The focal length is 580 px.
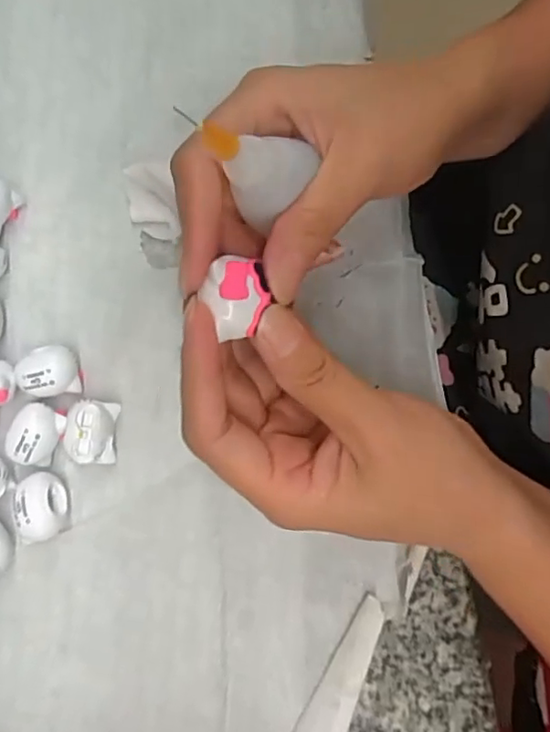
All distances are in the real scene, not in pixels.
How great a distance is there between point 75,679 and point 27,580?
1.64 inches

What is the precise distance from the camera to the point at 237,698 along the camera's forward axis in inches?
9.90

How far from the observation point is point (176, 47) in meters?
0.256

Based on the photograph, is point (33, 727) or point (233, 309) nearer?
point (233, 309)

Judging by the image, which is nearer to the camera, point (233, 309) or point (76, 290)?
point (233, 309)

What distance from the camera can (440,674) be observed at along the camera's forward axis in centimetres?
26.5

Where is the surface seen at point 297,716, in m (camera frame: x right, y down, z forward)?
(0.007, 0.134, 0.253)

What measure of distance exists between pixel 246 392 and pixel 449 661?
0.151m

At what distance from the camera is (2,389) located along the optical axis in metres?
0.231

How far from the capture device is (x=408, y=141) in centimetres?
17.7

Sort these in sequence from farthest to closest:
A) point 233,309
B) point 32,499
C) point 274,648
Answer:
point 274,648, point 32,499, point 233,309

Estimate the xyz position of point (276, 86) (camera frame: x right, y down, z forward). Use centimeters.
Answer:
(0.1, -8.9, 17.2)

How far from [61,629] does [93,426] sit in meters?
0.082

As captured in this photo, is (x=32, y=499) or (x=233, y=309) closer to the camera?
(x=233, y=309)

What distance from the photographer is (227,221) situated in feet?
0.607

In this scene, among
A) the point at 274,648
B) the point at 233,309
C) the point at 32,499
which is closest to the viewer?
the point at 233,309

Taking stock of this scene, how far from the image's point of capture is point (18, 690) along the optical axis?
24.4cm

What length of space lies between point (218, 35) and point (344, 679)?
28.8cm

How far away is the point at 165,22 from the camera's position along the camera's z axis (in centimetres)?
25.6

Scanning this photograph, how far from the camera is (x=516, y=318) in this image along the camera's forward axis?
0.248 m

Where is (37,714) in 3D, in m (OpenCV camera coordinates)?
(-0.094, 0.133, 0.244)

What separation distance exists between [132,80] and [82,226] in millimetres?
75

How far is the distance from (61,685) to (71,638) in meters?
0.017
